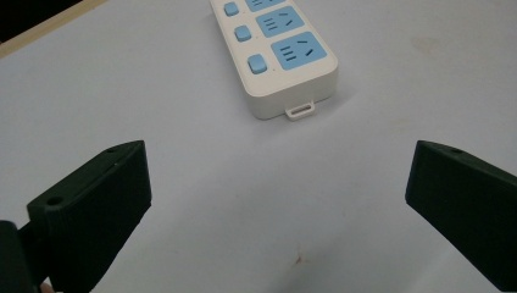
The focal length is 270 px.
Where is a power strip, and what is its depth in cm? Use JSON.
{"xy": [284, 57], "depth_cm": 19.9}
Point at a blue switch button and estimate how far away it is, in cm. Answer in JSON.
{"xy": [255, 60], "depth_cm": 20.0}
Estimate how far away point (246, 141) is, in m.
0.202
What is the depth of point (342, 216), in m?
0.161
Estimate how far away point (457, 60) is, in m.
0.206
